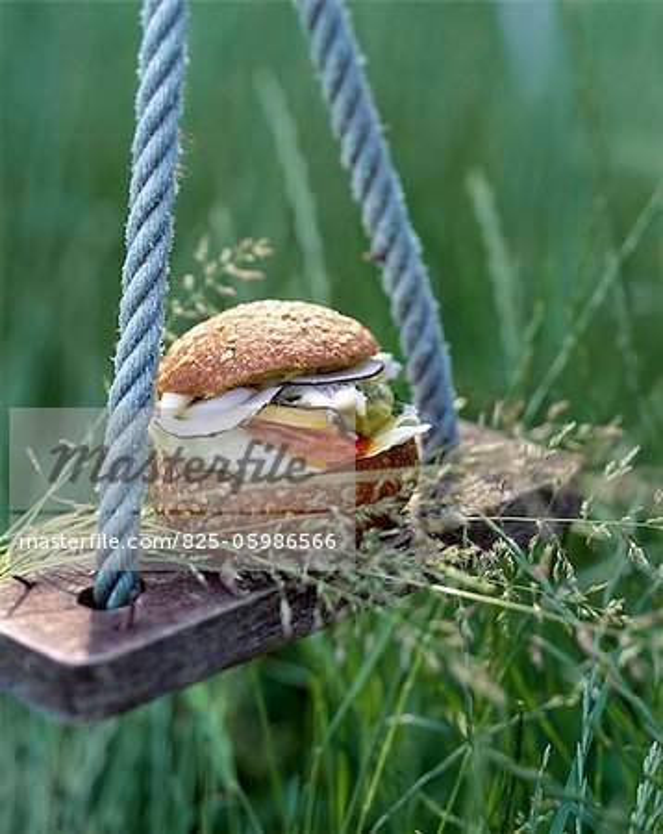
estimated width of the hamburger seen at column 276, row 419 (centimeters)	10.2
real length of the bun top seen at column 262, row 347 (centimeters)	8.3
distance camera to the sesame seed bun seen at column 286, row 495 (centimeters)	83.1
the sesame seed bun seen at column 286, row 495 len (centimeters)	10.3
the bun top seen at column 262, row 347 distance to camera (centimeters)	83.5
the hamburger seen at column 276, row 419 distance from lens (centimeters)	83.5
